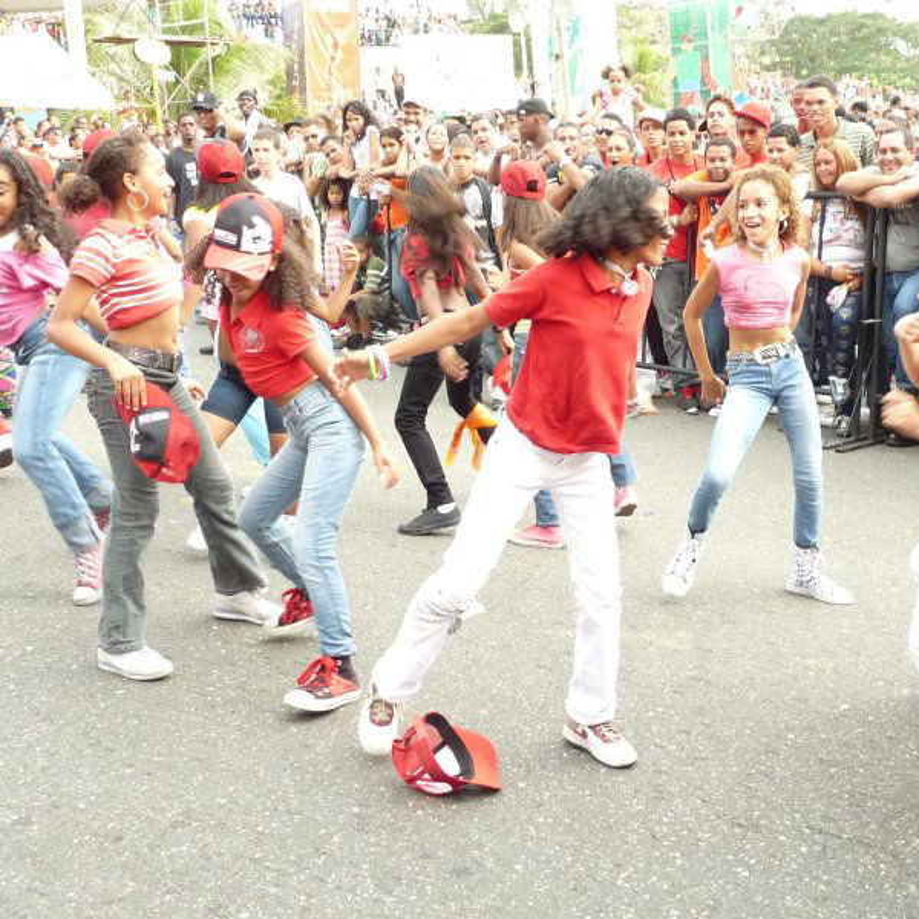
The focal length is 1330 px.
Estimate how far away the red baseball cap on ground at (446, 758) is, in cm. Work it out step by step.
Edge pixels: (391, 754), (498, 754)
Physical size ≈ 30.5 cm
Size in the image = 498 − 391 = 107 px
Distance = focal length × physical size ÷ size in the image = 1330 × 30.5 ÷ 107 = 379.1 cm
